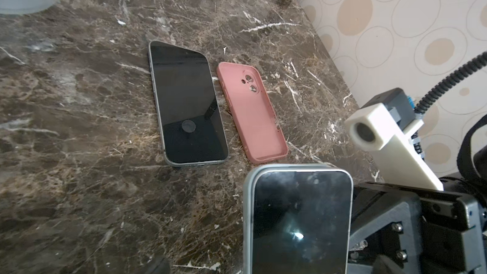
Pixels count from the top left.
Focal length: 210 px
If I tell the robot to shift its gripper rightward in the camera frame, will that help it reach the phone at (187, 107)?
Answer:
no
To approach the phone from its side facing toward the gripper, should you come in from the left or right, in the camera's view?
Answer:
right
